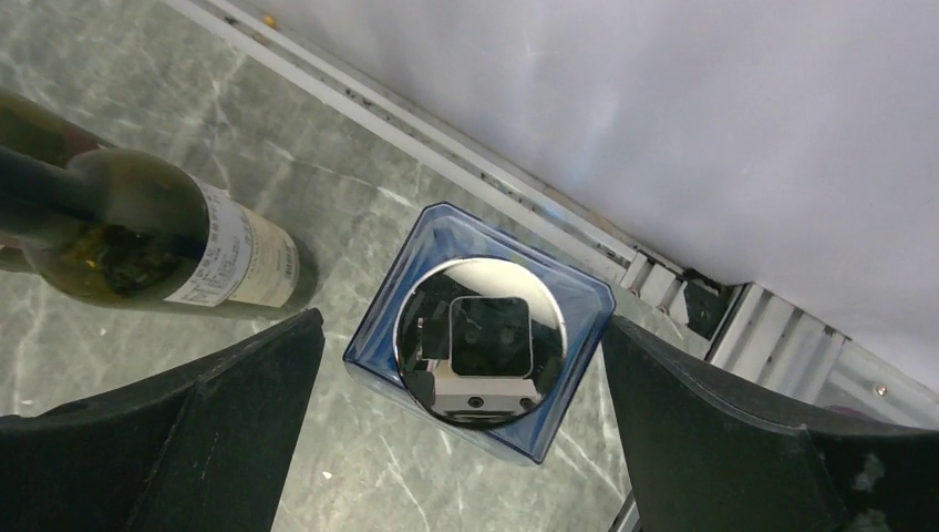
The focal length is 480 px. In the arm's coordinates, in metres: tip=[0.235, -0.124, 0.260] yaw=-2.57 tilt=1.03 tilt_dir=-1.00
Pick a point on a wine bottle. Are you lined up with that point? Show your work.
Wine bottle: pixel (138, 238)
Spot straight below the gripper: (459, 324)
Error right in the image ≈ -0.141 m
Error up in the image ≈ 0.038 m
Image right, in the arm's axes = (cos(yaw), sin(yaw)) = (cos(-2.57), sin(-2.57)) = (-0.841, -0.541)
Image up, in the arm's axes = (-sin(yaw), cos(yaw)) = (0.541, -0.841)
Move = error right × image right + error up × image up = -0.141 × (-0.841, -0.541) + 0.038 × (0.541, -0.841) = (0.139, 0.044) m
Goal = tip + move = (0.235, -0.124) + (0.139, 0.044) = (0.374, -0.080) m
Distance to move = √(0.139² + 0.044²) = 0.146 m
Lined up (within 0.02 m)? 0.146 ≥ 0.02, so no
